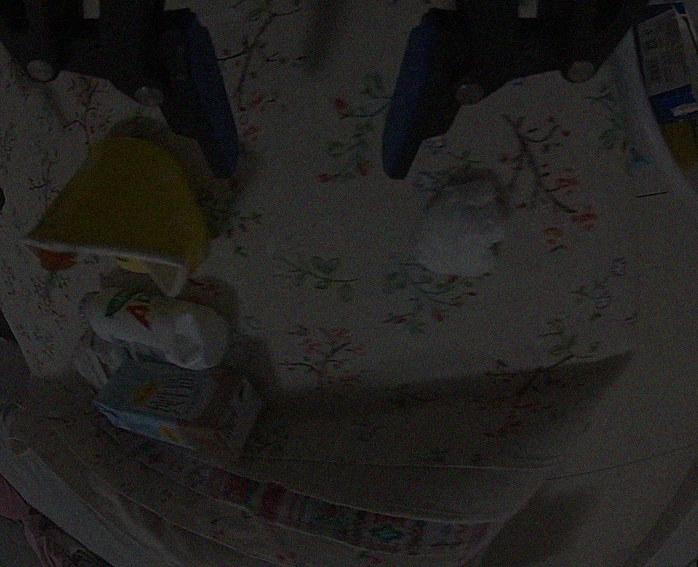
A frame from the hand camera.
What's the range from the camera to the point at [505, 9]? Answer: approx. 0.052 meters
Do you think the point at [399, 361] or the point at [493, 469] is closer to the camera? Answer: the point at [493, 469]
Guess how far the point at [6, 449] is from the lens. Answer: approx. 0.438 meters
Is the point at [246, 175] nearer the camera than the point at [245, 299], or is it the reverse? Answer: the point at [246, 175]
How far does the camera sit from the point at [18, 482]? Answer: approx. 0.629 meters
